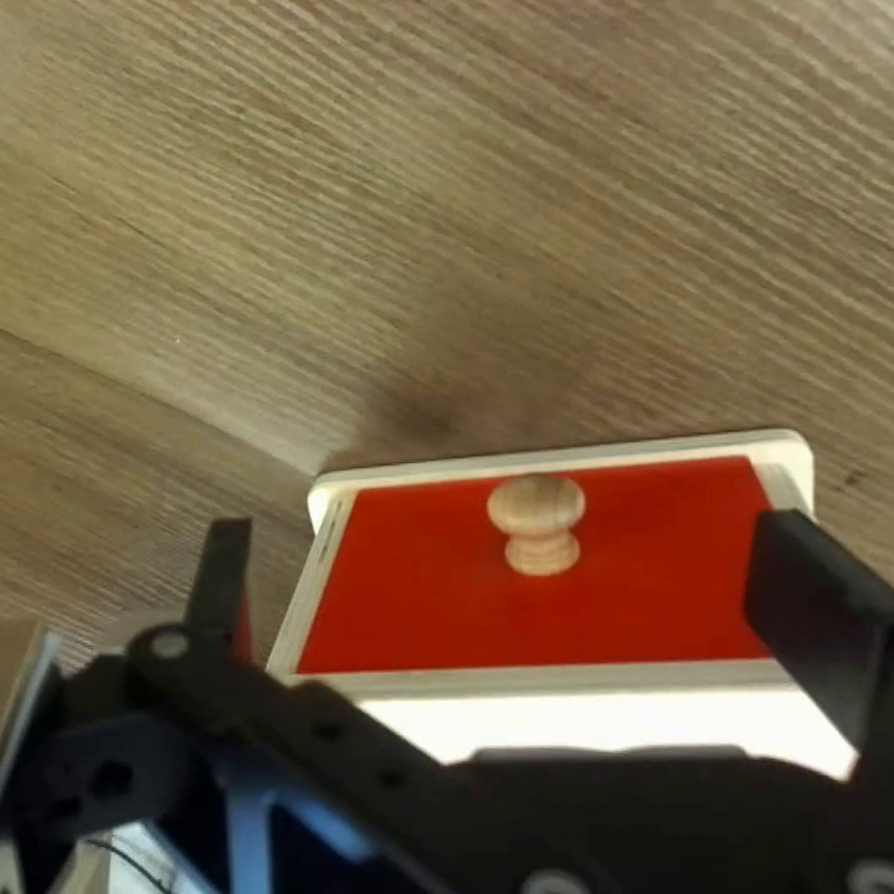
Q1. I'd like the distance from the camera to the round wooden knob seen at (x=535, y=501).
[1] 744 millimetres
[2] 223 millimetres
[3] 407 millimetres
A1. 2

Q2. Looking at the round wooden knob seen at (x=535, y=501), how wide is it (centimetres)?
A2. 1.9 centimetres

